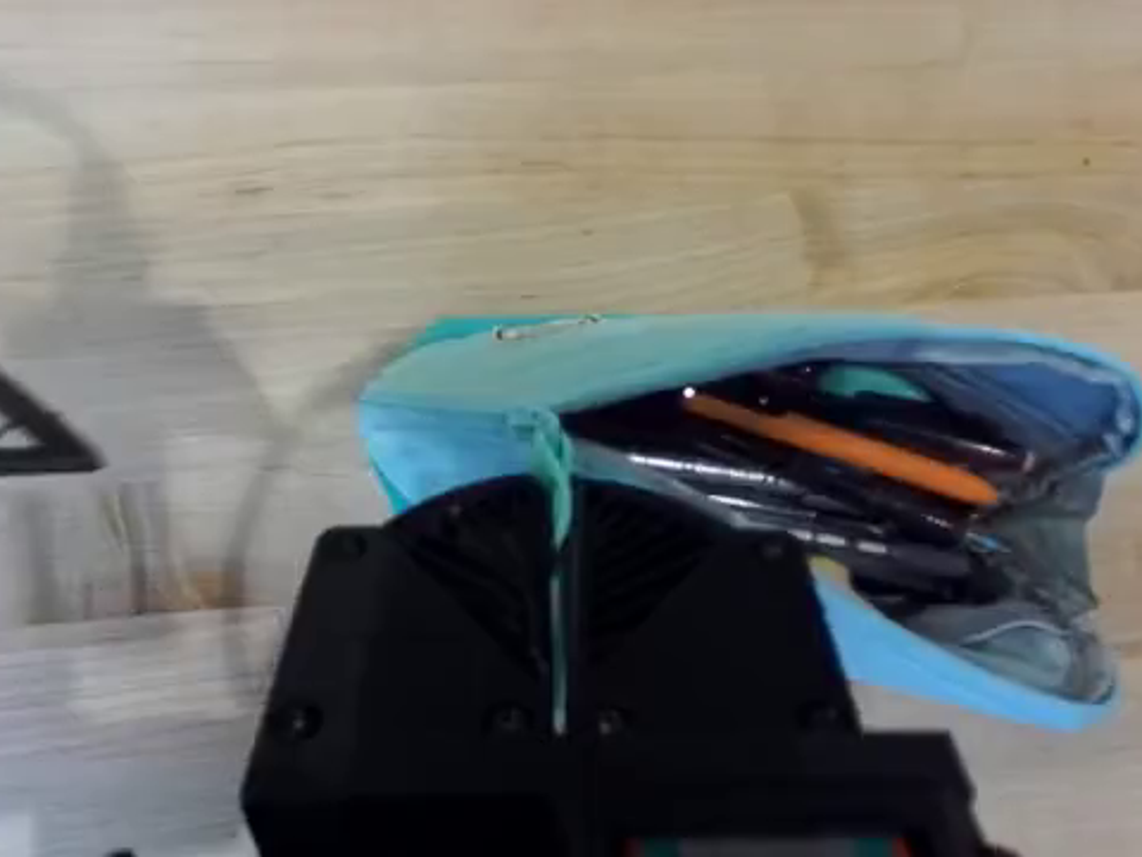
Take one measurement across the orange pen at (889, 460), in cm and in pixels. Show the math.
Real span: about 10.3 cm
Edges: (695, 397), (996, 495)
Apparent span = sqrt((996 - 695)^2 + (495 - 397)^2) = 317 px
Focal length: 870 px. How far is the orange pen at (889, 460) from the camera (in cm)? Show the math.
Distance from the camera = focal length * real span / apparent span = 870 * 10.3 / 317 = 28.3 cm
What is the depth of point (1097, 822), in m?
0.32
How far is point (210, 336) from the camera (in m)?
0.30
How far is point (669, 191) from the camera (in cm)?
32.0
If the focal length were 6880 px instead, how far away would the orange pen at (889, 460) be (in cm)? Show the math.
Distance from the camera = focal length * real span / apparent span = 6880 * 10.3 / 317 = 223.5 cm
